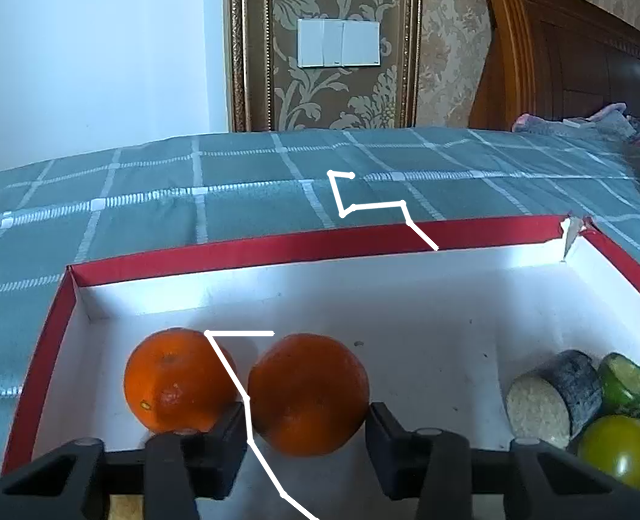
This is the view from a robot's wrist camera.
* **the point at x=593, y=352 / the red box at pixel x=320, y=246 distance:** 16.1 cm.
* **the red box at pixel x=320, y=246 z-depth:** 24.0 cm.
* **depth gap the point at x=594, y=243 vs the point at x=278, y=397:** 13.5 cm.
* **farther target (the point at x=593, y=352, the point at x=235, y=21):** The point at x=235, y=21.
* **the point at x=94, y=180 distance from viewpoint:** 40.3 cm.
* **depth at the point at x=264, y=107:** 73.3 cm.
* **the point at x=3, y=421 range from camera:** 15.9 cm.
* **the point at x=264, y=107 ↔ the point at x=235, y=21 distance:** 16.0 cm.
